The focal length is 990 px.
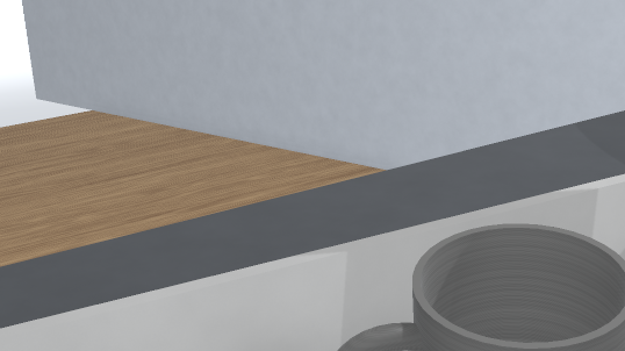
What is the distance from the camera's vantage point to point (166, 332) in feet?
1.622

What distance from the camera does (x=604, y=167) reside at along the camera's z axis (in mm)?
871

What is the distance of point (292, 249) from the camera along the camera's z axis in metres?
0.738

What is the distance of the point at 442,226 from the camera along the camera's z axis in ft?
1.827

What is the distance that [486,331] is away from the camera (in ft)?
1.316

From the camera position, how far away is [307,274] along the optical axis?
0.523m

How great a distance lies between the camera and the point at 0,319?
65.4 cm

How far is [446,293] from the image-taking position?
0.382 metres

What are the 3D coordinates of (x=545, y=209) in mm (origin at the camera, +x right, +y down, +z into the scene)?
(137, 20, 585)

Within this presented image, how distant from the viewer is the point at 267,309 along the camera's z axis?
0.517 m
